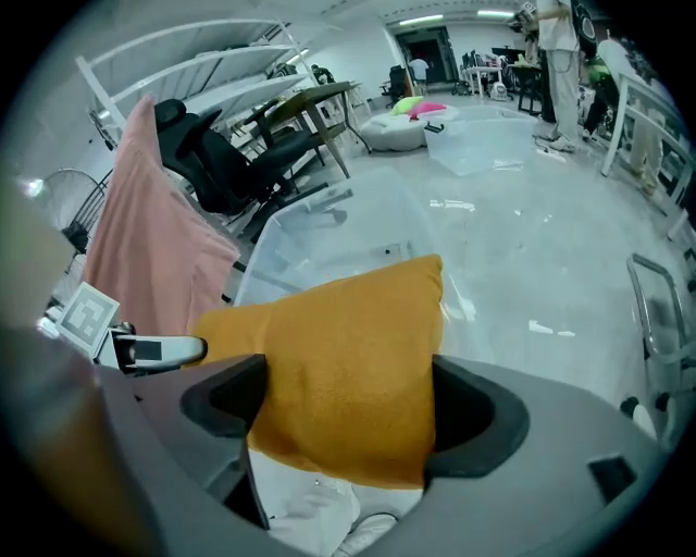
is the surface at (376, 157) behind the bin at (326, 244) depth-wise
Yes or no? yes
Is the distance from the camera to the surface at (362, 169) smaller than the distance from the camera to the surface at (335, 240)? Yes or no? no
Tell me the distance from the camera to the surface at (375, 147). The surface at (375, 147) sits about 118.5 cm away.
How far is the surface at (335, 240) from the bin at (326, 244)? Roughly 3.8 cm.
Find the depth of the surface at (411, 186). It's about 78.6 cm away.
